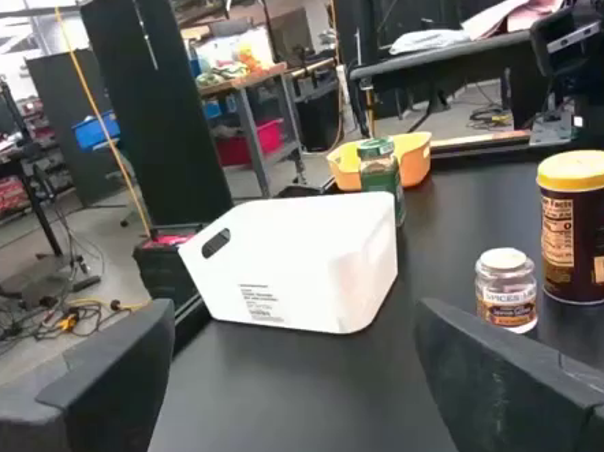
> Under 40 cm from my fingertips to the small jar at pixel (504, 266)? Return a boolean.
true
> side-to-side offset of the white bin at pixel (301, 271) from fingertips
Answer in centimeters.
right: 2.7 cm
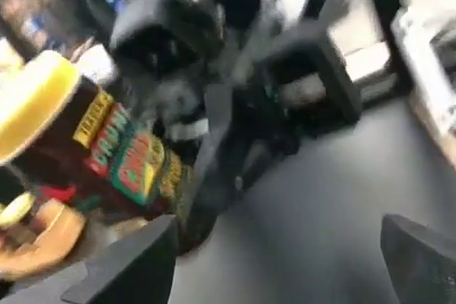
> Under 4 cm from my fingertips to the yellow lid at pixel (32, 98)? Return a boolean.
false
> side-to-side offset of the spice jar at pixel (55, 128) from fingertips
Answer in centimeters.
left: 7.8 cm
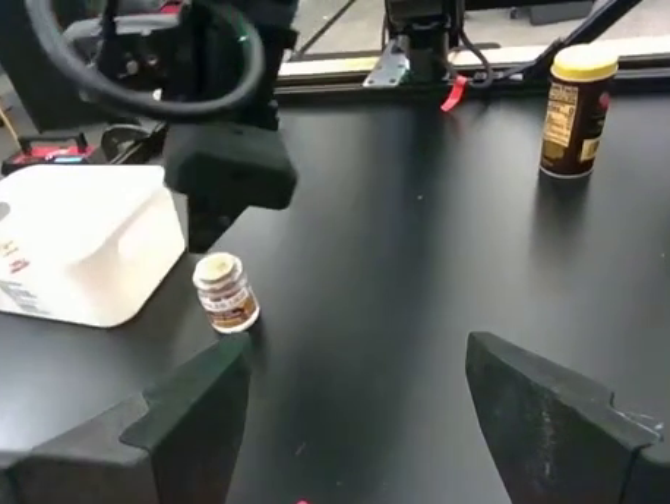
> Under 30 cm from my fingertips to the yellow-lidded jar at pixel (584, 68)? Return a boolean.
false
